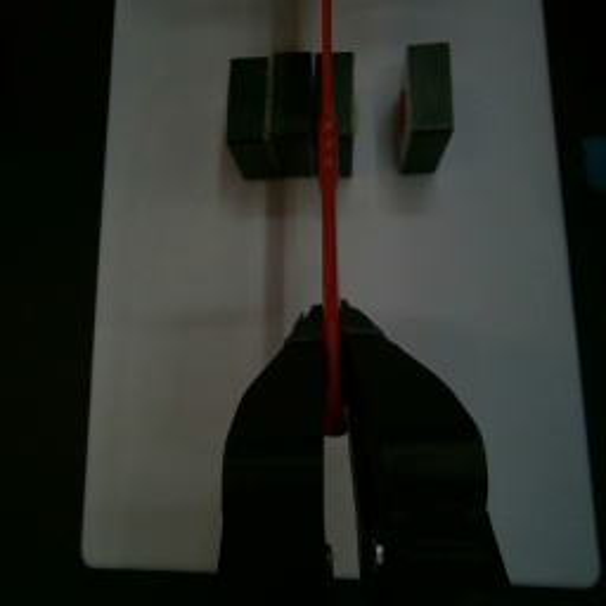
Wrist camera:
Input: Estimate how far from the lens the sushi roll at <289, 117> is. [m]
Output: 0.174
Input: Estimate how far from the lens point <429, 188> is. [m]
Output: 0.198
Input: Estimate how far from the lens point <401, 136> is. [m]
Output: 0.192
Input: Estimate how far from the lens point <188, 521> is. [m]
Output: 0.185
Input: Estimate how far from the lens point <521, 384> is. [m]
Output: 0.180
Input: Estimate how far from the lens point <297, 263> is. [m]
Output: 0.199
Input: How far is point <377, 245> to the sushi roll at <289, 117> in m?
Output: 0.066
